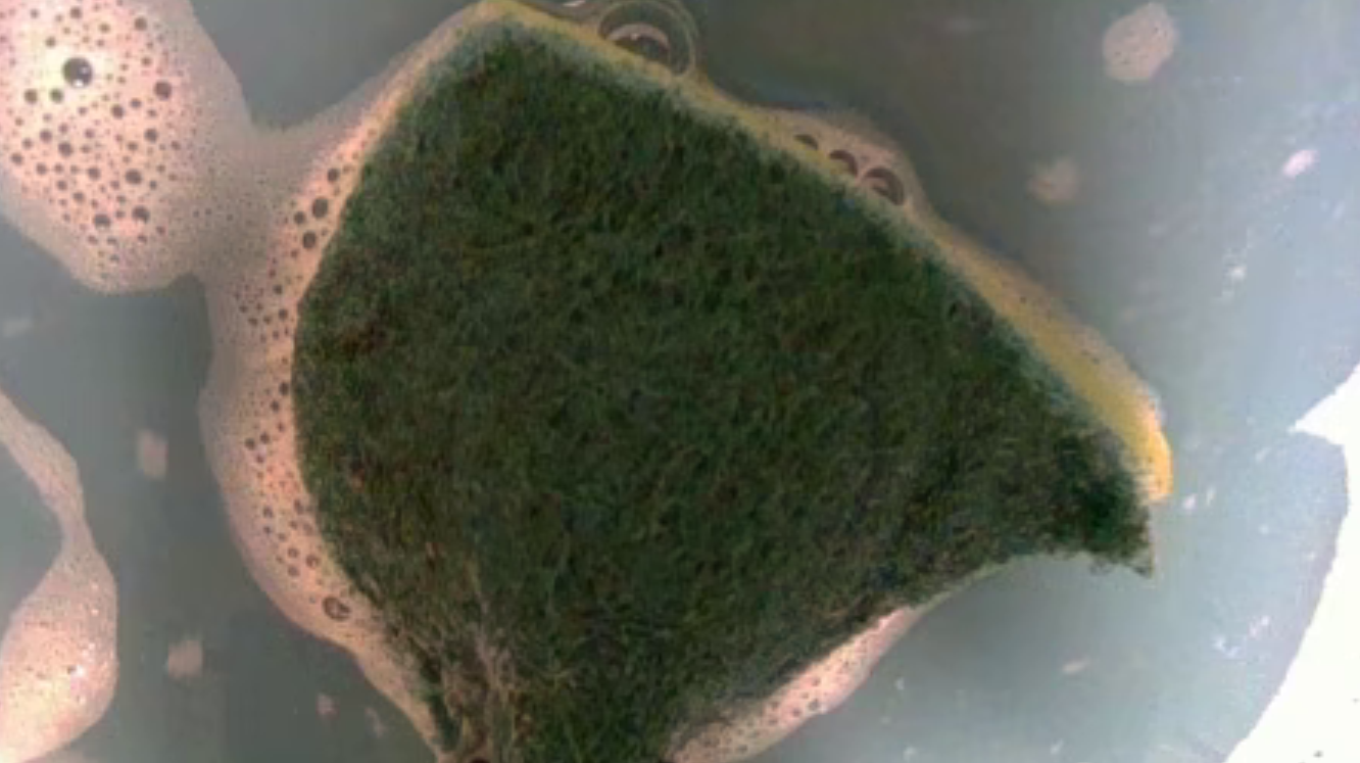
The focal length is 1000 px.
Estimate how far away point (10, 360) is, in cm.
8.3
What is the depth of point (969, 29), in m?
0.082
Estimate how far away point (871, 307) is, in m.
0.083
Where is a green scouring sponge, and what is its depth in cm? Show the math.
Location: (687, 424)
Endpoints: (347, 571), (917, 229)
Span in the image = √((917 − 347)² + (571 − 229)²) = 665 px
Physical span ≈ 5.7 cm
Depth = focal length × physical span ÷ span in the image = 1000 × 5.7 ÷ 665 = 8.6 cm
